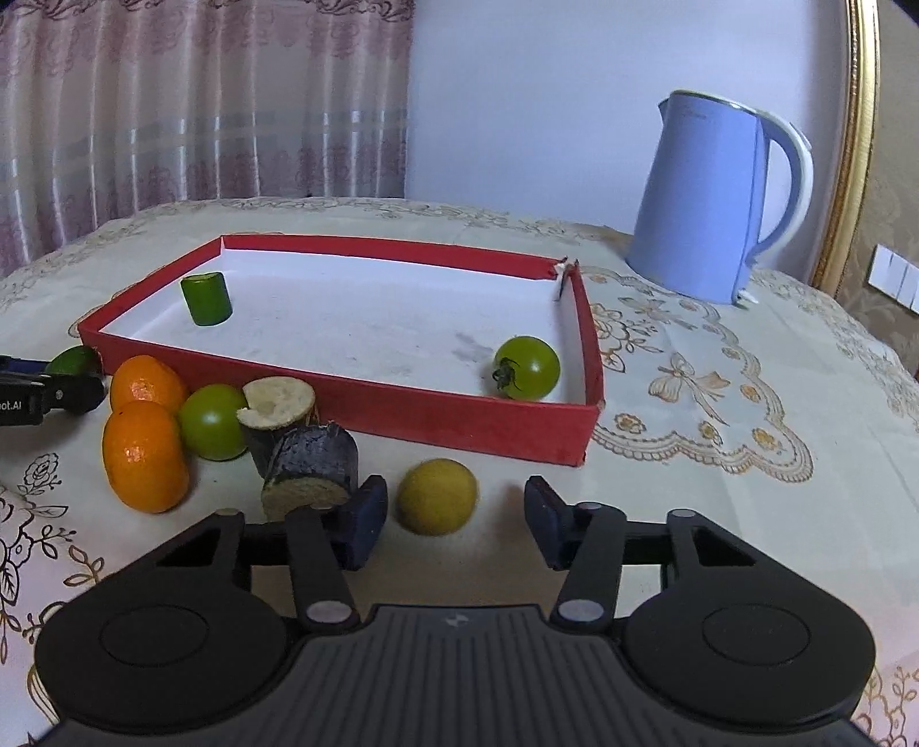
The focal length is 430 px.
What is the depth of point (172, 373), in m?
0.17
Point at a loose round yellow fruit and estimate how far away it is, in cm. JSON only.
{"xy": [438, 497], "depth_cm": 14.6}
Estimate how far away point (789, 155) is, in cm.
28.8
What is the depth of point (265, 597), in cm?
11.5
